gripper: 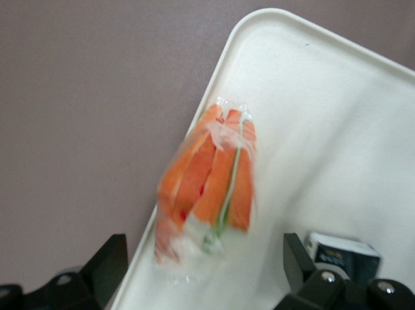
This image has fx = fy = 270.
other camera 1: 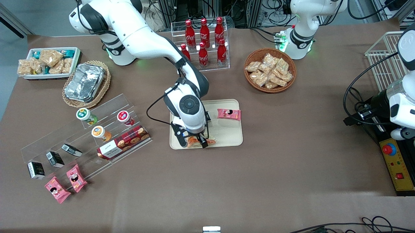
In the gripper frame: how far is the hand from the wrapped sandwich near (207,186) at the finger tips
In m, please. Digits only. 0.034
